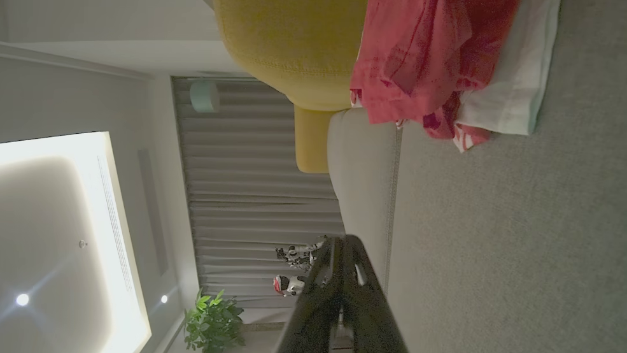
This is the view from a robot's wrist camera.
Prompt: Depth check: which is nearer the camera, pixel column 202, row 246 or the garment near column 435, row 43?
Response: the garment near column 435, row 43

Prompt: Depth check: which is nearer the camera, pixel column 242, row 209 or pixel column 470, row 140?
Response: pixel column 470, row 140

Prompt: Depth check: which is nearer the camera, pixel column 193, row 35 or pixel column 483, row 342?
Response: pixel column 483, row 342

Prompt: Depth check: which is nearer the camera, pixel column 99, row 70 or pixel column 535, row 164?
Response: pixel column 535, row 164

